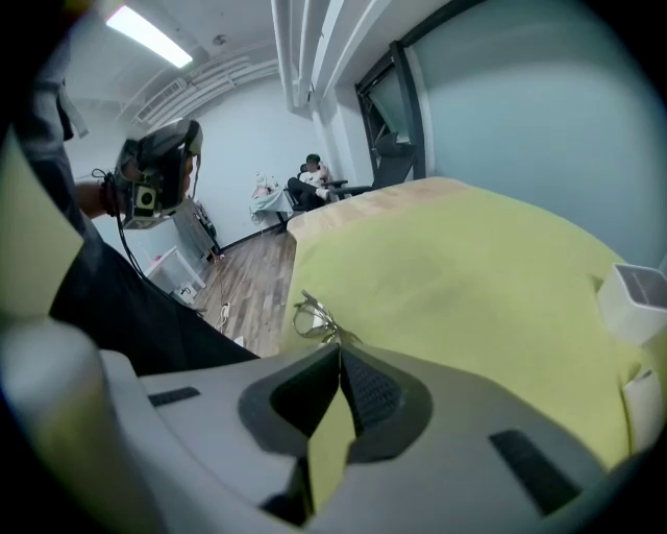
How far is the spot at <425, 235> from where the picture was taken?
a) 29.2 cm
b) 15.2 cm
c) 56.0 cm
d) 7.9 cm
a
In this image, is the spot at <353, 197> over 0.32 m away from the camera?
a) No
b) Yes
b
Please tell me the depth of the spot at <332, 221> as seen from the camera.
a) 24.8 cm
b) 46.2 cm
b
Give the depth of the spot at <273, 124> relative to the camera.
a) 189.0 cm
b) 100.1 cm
a
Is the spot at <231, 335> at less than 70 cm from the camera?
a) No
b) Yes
a
